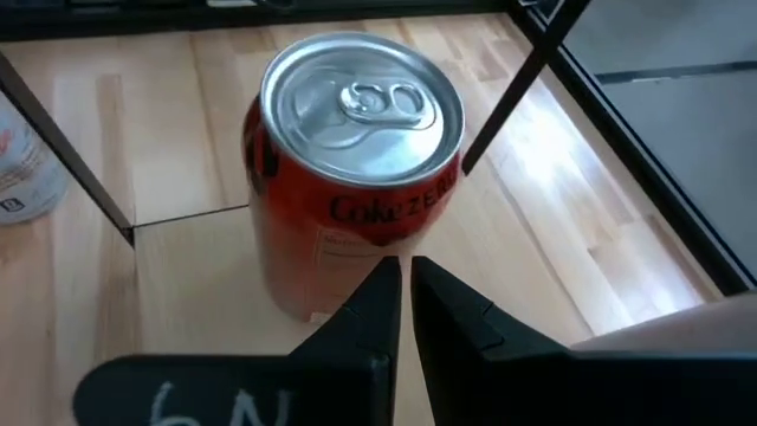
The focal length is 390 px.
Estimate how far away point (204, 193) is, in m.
0.26
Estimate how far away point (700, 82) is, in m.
1.99
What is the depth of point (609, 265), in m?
0.30
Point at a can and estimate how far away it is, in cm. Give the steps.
Location: (353, 130)
Edge pixels: (250, 187), (459, 158)
Size in the image = √((459 - 250)² + (187 - 158)²) = 211 px
Actual size ≈ 6.1 cm
Depth = focal length × actual size / size in the image = 390 × 6.1 / 211 = 11.3 cm
